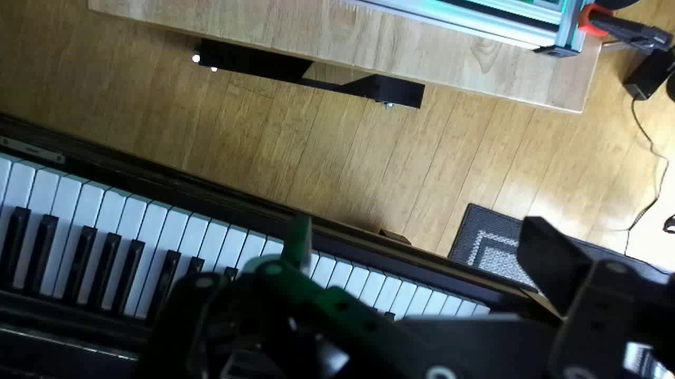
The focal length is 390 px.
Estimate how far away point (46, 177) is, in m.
0.433
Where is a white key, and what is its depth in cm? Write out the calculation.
Pixel: (176, 216)
Edges: (143, 318), (180, 209)
Size in pixels = √((180 - 143)² + (318 - 209)²) = 115 px
Physical size ≈ 14.7 cm
Distance = focal length · physical size / size in pixels = 390 · 14.7 / 115 = 49.9 cm
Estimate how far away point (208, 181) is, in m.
0.531
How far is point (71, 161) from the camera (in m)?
0.453
